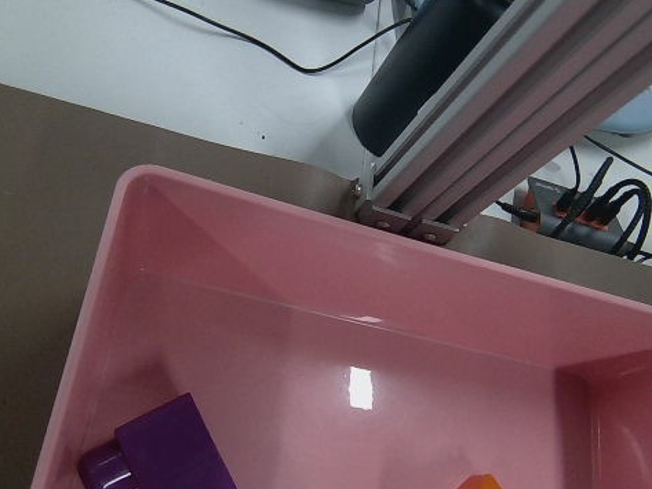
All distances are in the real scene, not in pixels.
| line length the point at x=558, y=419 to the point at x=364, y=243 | 20 centimetres. |
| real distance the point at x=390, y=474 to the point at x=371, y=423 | 3 centimetres. |
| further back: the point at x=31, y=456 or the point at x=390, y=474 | The point at x=390, y=474. |
